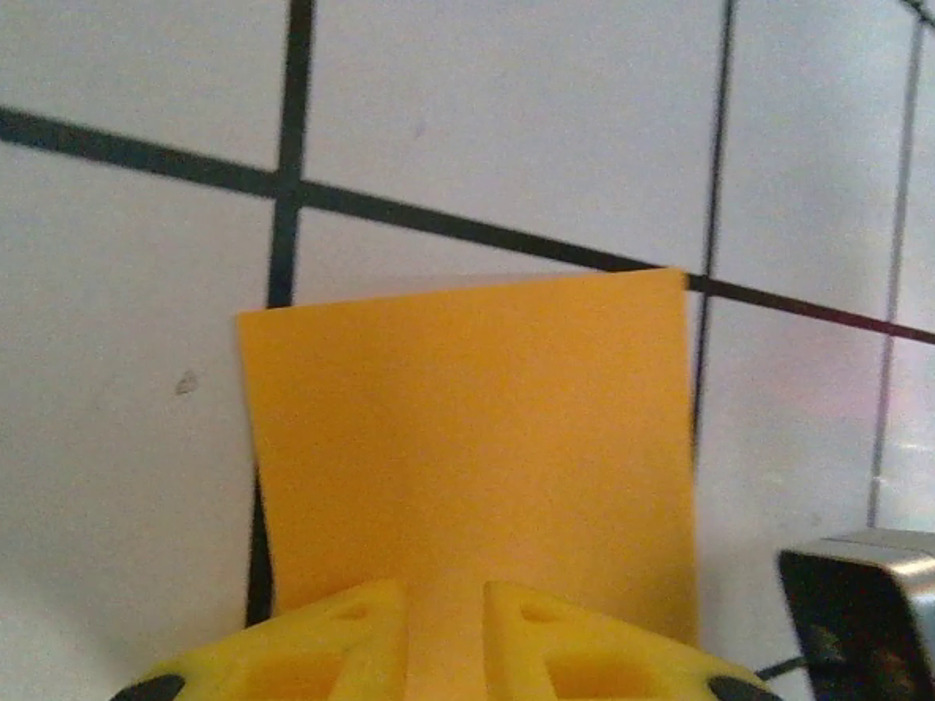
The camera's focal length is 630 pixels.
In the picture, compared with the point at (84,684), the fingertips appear higher.
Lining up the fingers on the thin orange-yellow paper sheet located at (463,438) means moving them 0.1 inches right and 0.6 inches up.
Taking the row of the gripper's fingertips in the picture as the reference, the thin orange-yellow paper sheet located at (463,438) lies above it.
